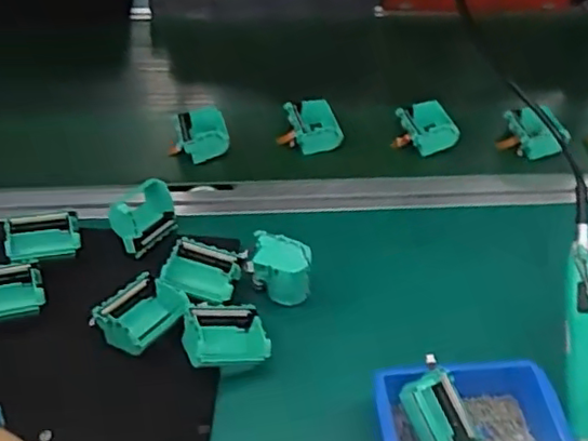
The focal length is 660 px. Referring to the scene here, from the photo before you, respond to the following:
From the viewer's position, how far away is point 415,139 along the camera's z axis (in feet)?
2.767

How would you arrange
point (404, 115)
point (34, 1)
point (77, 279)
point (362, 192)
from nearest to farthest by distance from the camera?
1. point (77, 279)
2. point (362, 192)
3. point (404, 115)
4. point (34, 1)

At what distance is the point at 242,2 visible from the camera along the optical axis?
1.075 m

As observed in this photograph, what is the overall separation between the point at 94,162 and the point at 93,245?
8.08 inches

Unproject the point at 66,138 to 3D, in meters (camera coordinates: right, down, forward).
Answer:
(-0.309, -0.111, 0.881)

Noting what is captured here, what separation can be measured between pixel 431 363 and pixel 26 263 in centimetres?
39.2

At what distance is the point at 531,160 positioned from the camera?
0.874 m

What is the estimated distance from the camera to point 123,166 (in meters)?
0.861

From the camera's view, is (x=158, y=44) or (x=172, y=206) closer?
(x=172, y=206)

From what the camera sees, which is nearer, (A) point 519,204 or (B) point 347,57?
(A) point 519,204

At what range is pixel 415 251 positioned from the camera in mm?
741

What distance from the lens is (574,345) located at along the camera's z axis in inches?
23.07

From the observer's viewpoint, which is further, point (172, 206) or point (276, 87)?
point (276, 87)

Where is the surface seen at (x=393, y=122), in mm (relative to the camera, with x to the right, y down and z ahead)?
(132, -130, 870)

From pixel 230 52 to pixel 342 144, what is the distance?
1.290 ft

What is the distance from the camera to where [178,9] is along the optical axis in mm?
1056

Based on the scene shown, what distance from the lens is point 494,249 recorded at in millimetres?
741

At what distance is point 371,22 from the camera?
113.1 centimetres

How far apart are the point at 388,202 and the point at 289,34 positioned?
1.609 ft

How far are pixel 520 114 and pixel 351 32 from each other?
36.8 cm

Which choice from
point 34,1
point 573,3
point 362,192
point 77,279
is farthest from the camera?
point 573,3

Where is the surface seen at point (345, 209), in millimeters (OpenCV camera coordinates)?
(60, -13, 769)

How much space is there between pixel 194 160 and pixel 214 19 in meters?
0.363
